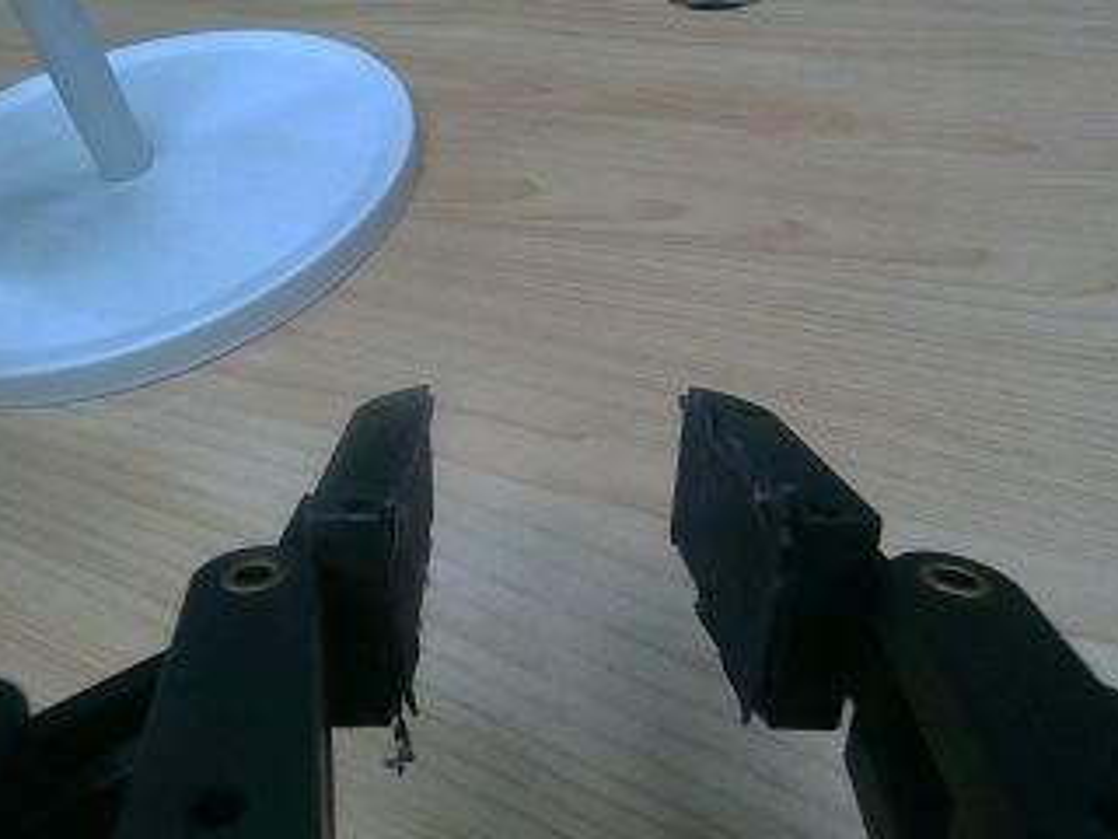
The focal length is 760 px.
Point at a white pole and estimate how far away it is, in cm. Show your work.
Location: (82, 82)
Edge pixels: (60, 96), (109, 70)
Size in pixels = √((109 - 60)² + (96 - 70)²) = 55 px
Real size ≈ 1.8 cm
Depth = focal length × real size / size in pixels = 760 × 1.8 / 55 = 24.9 cm
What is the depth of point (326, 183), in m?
0.250
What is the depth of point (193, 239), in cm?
24.0
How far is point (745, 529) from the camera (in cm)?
8.1
